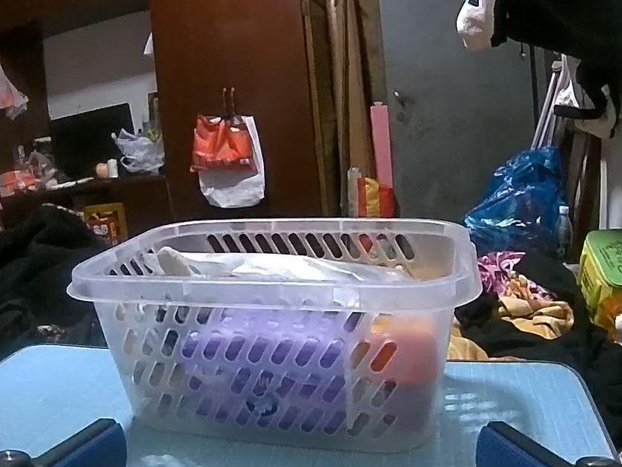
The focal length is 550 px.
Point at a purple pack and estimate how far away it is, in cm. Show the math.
Position in the image: (265, 378)
Edges: (187, 362), (344, 375)
Size in the image = √((344 - 187)² + (375 - 362)²) = 158 px
True size ≈ 10.8 cm
Depth = focal length × true size / size in the image = 550 × 10.8 / 158 = 37.6 cm
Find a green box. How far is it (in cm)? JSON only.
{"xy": [620, 273], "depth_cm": 107.0}
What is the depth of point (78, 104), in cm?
310.2
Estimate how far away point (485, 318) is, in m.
1.176
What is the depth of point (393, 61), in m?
2.539
